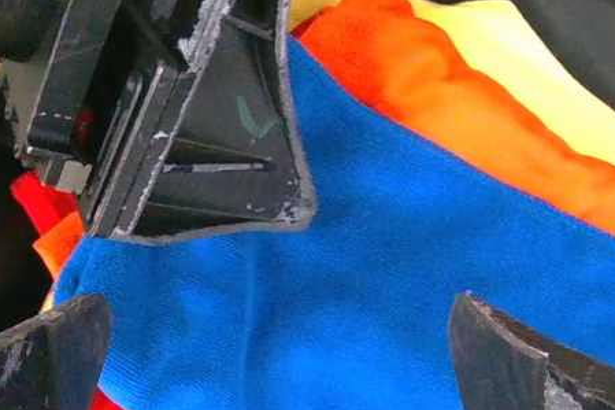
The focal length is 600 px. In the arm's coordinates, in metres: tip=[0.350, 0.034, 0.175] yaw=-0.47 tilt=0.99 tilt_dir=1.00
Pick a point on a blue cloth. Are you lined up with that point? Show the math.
Blue cloth: at (280, 355)
Where the gripper would land, going straight down: (257, 307)
Offset right in the image ≈ 0.009 m
Offset up in the image ≈ -0.018 m
Image right, in the arm's axes = (cos(yaw), sin(yaw)) = (cos(-0.47), sin(-0.47)) = (0.892, -0.453)
Image up, in the arm's axes = (-sin(yaw), cos(yaw)) = (0.453, 0.892)
Move = offset right × image right + offset up × image up = 0.009 × (0.892, -0.453) + (-0.018) × (0.453, 0.892) = (0.000, -0.020) m
Target = tip + move = (0.350, 0.034) + (0.000, -0.020) = (0.350, 0.014) m
Length of the move = √(0.000² + (-0.020)²) = 0.02000 m
Lined up (within 0.02 m)? 0.02000 ≥ 0.02, so no
